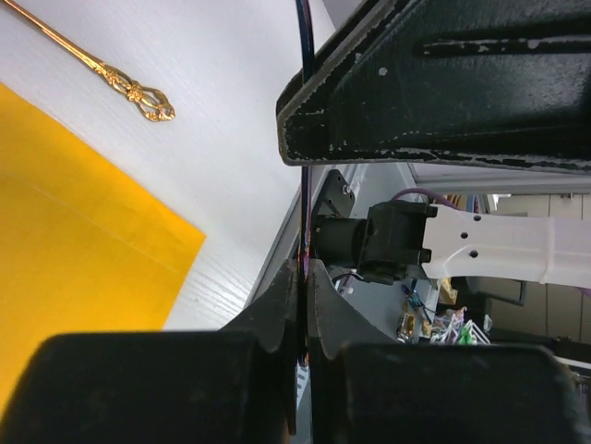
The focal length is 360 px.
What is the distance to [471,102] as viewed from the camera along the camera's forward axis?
75 mm

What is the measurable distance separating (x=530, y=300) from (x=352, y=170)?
2.95 metres

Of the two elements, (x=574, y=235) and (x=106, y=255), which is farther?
(x=574, y=235)

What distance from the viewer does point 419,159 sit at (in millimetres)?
80

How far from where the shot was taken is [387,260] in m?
0.36

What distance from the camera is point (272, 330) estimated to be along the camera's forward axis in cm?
7.8

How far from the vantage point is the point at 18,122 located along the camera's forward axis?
209 millimetres

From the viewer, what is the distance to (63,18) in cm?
22.8

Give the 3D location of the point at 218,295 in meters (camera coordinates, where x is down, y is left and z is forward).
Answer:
(0.069, 0.077, 0.341)

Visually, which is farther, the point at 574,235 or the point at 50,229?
the point at 574,235

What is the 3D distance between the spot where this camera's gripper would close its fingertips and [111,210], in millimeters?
174

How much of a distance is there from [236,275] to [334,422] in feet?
1.07

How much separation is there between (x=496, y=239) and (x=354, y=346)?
0.33 metres

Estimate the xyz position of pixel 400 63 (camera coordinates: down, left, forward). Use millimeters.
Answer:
(-32, -20, 72)

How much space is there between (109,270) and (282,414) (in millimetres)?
232

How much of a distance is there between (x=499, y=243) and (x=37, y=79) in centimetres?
36.8

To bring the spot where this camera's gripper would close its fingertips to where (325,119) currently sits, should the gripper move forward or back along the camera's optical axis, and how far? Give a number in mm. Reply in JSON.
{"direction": "back", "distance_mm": 70}

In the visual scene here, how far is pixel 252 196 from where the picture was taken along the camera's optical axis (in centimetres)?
37.6

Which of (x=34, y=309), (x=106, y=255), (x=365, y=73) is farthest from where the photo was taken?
(x=106, y=255)

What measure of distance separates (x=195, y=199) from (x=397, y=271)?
0.21 meters

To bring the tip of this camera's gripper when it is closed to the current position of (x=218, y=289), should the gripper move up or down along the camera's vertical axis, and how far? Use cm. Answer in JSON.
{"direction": "down", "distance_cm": 4.4}

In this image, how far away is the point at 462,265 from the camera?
33.5 cm

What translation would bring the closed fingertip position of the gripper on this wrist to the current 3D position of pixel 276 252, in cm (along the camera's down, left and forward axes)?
(1.5, 2.8, 26.0)

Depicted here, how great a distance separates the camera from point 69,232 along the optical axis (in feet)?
0.77

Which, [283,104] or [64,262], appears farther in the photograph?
[64,262]

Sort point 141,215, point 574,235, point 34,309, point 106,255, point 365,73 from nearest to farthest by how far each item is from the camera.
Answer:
1. point 365,73
2. point 34,309
3. point 106,255
4. point 141,215
5. point 574,235

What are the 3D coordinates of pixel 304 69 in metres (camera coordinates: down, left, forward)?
(-0.034, -0.001, 0.081)
